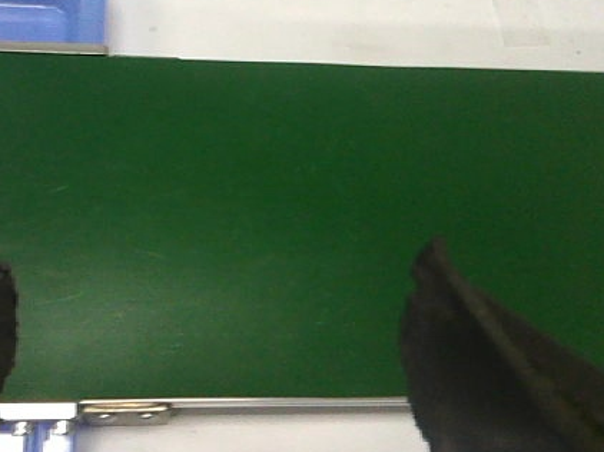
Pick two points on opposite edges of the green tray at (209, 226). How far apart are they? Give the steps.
Actual span ~ 14.6 cm
Edges: (281, 65), (281, 396)
Apparent span = 396 - 65 = 331 px
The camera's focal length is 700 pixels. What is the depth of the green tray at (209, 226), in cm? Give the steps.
Depth = focal length * actual span / apparent span = 700 * 14.6 / 331 = 30.9 cm
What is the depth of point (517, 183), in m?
0.313
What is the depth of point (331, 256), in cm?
29.2
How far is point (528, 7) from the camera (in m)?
0.441
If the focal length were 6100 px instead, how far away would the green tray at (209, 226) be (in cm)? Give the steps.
Depth = focal length * actual span / apparent span = 6100 * 14.6 / 331 = 269.1 cm
